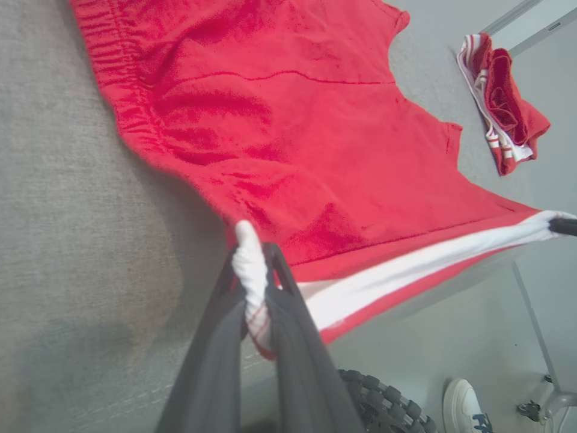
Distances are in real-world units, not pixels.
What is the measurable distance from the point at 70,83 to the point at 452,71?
44.2 centimetres

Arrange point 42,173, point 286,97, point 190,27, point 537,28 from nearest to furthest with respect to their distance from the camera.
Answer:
point 42,173 < point 190,27 < point 286,97 < point 537,28

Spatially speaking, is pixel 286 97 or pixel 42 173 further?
pixel 286 97

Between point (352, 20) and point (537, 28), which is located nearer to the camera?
point (352, 20)

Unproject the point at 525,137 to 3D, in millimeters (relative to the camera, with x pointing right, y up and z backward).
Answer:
(315, 106, -415)

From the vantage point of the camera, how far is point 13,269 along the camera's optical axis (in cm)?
9.4

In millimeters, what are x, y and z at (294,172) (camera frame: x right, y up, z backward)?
(3, 21, -143)

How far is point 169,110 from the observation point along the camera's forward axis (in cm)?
13.7

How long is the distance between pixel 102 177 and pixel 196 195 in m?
0.04

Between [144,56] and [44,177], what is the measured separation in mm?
72

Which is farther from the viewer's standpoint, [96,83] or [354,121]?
[354,121]

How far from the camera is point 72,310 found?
104 millimetres

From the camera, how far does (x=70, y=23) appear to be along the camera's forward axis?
0.12 m

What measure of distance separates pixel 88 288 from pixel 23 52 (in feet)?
0.33

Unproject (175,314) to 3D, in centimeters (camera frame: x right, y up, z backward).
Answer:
(-4.9, -4.3, -12.7)

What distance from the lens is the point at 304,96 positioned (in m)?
0.18

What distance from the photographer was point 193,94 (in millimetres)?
136

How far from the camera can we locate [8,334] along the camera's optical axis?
9.1cm

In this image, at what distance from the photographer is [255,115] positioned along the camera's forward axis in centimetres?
15.4

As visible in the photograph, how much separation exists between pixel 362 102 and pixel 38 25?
7.74 inches

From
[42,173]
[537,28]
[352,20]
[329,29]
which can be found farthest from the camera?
[537,28]

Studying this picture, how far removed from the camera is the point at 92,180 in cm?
11.3

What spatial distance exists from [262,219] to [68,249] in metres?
0.08
